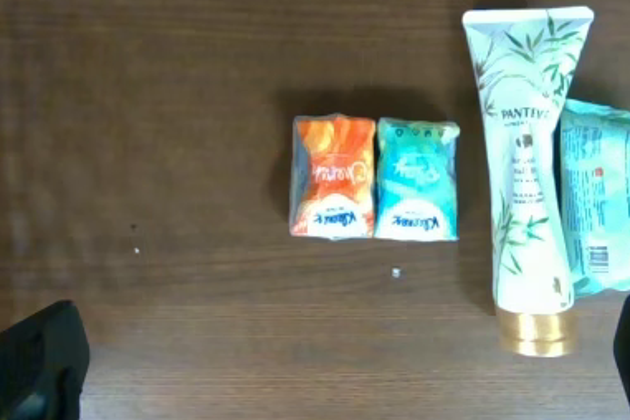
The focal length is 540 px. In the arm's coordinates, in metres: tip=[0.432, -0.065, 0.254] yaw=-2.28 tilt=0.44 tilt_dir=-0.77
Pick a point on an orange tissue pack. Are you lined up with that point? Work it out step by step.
Orange tissue pack: pixel (333, 169)
Spot straight below the gripper: (343, 187)
Offset right in the image: about -0.006 m
Offset up in the image: about 0.011 m
Image right, in the arm's axes = (cos(yaw), sin(yaw)) = (cos(-2.28), sin(-2.28)) = (-0.651, -0.759)
Image up, in the arm's axes = (-sin(yaw), cos(yaw)) = (0.759, -0.651)
Move = offset right * image right + offset up * image up = -0.006 * (-0.651, -0.759) + 0.011 * (0.759, -0.651) = (0.012, -0.003) m
Goal = tip + move = (0.432, -0.065) + (0.012, -0.003) = (0.444, -0.068) m
Distance to move = sqrt(0.012^2 + (-0.003)^2) = 0.012 m
Lined up (within 0.02 m)? 0.012 < 0.02, so yes
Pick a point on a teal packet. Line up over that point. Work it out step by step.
Teal packet: pixel (417, 144)
Spot straight below the gripper: (343, 187)
Offset right in the image: about 0.045 m
Offset up in the image: about 0.026 m
Image right, in the arm's axes = (cos(yaw), sin(yaw)) = (cos(-2.28), sin(-2.28)) = (-0.651, -0.759)
Image up, in the arm's axes = (-sin(yaw), cos(yaw)) = (0.759, -0.651)
Move = offset right * image right + offset up * image up = 0.045 * (-0.651, -0.759) + 0.026 * (0.759, -0.651) = (-0.010, -0.051) m
Goal = tip + move = (0.432, -0.065) + (-0.010, -0.051) = (0.422, -0.116) m
Distance to move = sqrt((-0.010)^2 + (-0.051)^2) = 0.052 m
Already lined up (within 0.02 m)? 0.052 >= 0.02, so no
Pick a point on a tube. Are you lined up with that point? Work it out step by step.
Tube: pixel (525, 40)
Spot straight below the gripper: (343, 187)
Offset right in the image: about 0.108 m
Offset up in the image: about 0.089 m
Image right, in the arm's axes = (cos(yaw), sin(yaw)) = (cos(-2.28), sin(-2.28)) = (-0.651, -0.759)
Image up, in the arm's axes = (-sin(yaw), cos(yaw)) = (0.759, -0.651)
Move = offset right * image right + offset up * image up = 0.108 * (-0.651, -0.759) + 0.089 * (0.759, -0.651) = (-0.003, -0.140) m
Goal = tip + move = (0.432, -0.065) + (-0.003, -0.140) = (0.429, -0.205) m
Distance to move = sqrt((-0.003)^2 + (-0.140)^2) = 0.140 m
Lined up (within 0.02 m)? 0.140 >= 0.02, so no
